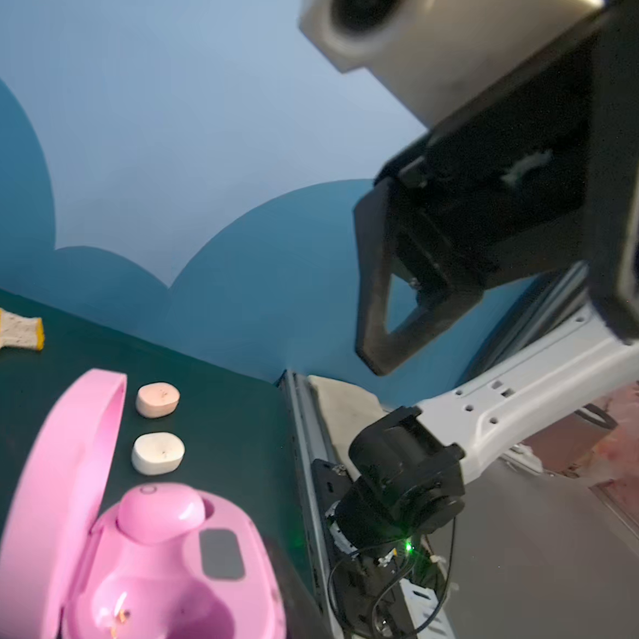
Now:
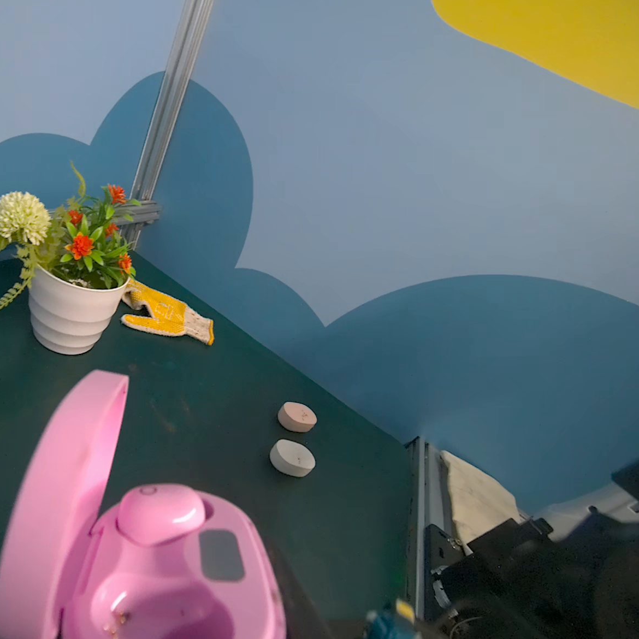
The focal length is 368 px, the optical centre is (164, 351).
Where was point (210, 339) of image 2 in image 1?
[39, 343]
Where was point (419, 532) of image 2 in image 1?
[306, 473]
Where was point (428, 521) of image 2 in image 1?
[312, 457]
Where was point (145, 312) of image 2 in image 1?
out of view
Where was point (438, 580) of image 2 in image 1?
[333, 522]
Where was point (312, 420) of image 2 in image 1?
[173, 397]
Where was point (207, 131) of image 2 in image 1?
out of view
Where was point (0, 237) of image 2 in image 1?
out of view
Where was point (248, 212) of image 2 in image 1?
[48, 180]
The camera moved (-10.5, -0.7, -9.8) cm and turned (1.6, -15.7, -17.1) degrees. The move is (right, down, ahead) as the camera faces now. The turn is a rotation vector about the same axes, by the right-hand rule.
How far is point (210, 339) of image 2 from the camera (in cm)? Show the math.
Match in image 1: (39, 343)
Lens distortion: small
Without the rotation = (39, 343) rotated by (-1.6, 15.7, 17.1) degrees = (149, 333)
Shift in x = 149 - 210 = -61 px
Pixels from centre = 149 - 164 = -15 px
Depth = (focal length · move right - pixels from centre · move ahead) / shift = (368 · (-10.5) - (-15) · (-9.8)) / (-61) = (-3864 - 147) / (-61) = -4011 / (-61) = 65.8 cm
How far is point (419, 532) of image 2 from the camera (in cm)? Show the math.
Match in image 1: (306, 473)
Lens distortion: small, but non-square pixels can throw off triangulation
Estimated depth ≈ 51.8 cm
